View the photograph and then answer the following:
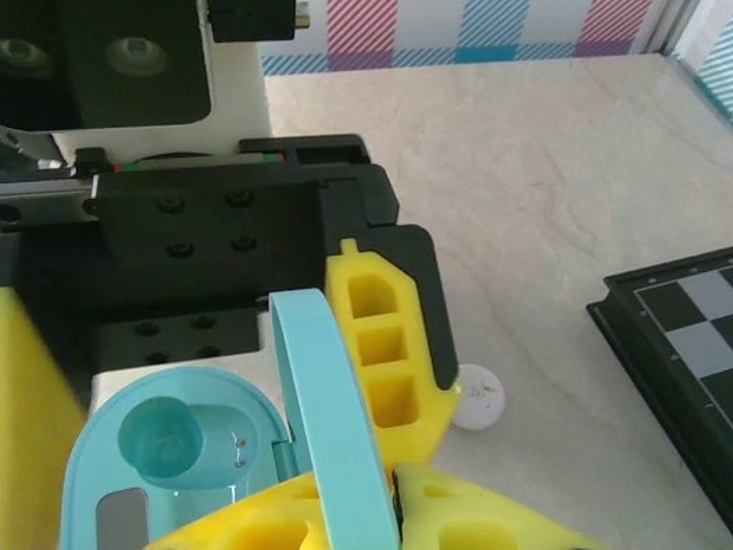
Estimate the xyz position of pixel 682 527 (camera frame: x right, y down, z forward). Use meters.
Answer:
(0.213, 0.170, 0.361)

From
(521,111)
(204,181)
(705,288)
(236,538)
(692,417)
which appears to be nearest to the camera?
(236,538)

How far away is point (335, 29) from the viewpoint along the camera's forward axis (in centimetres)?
69.4

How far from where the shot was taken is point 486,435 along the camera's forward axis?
39.5 centimetres

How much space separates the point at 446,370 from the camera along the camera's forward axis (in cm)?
11.0

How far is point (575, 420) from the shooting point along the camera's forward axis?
0.405 meters

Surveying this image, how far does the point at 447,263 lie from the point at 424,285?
379 millimetres

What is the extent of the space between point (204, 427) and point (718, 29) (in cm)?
82.1

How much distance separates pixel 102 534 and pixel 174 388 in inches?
1.05

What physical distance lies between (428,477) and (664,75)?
2.546 ft

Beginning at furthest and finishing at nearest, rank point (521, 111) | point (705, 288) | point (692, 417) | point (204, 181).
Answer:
1. point (521, 111)
2. point (705, 288)
3. point (692, 417)
4. point (204, 181)

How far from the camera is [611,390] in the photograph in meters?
0.422

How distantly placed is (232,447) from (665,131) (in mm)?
676

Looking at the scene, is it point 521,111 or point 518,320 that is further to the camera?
point 521,111

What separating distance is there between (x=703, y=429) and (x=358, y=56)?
0.585 meters

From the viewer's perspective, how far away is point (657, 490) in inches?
14.77

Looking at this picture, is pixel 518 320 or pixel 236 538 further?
pixel 518 320

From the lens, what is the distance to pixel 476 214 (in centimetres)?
53.2

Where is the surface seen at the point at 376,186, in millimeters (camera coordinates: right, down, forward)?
(3, -22, 137)

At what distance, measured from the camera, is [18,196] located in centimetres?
12.1

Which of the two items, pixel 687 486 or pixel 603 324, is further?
pixel 603 324

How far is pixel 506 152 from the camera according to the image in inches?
23.27

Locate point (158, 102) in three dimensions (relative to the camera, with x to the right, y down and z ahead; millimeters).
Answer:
(-40, -34, 106)
